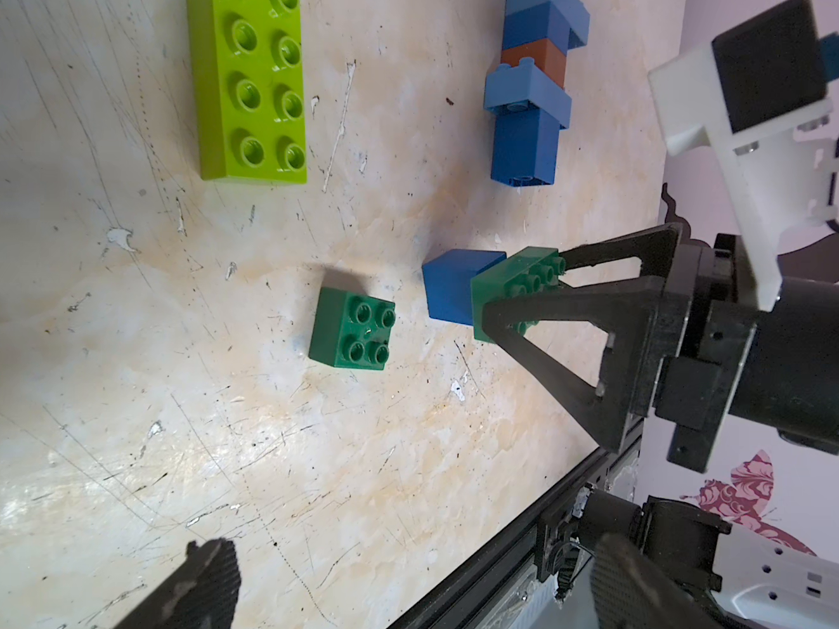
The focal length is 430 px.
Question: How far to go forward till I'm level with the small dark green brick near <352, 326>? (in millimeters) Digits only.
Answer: 104

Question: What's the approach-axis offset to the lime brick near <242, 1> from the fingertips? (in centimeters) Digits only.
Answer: 10.0

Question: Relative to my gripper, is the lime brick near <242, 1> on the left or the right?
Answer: left

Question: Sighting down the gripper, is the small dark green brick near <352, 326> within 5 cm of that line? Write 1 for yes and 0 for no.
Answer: 1

